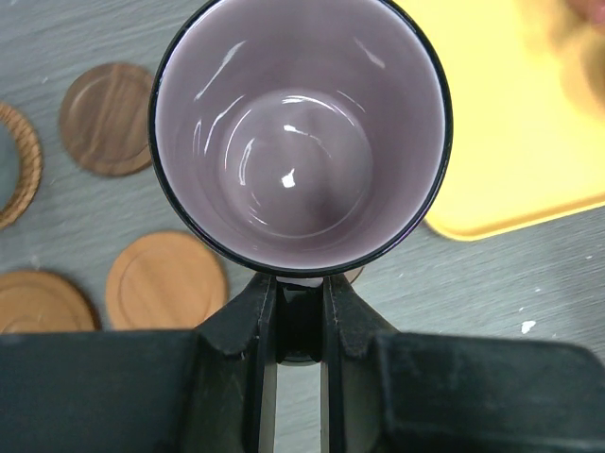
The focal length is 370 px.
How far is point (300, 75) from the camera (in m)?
0.135
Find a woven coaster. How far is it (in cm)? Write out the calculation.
Location: (17, 125)
Edge pixels: (21, 113), (21, 214)
Size in pixels = 214 - 113 = 101 px
Physical size: about 7.9 cm
Distance from the camera = focal length * physical size / size in pixels = 370 * 7.9 / 101 = 28.9 cm
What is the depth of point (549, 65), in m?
0.277
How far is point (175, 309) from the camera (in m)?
0.269
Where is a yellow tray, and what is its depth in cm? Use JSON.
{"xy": [524, 65], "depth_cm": 27.8}
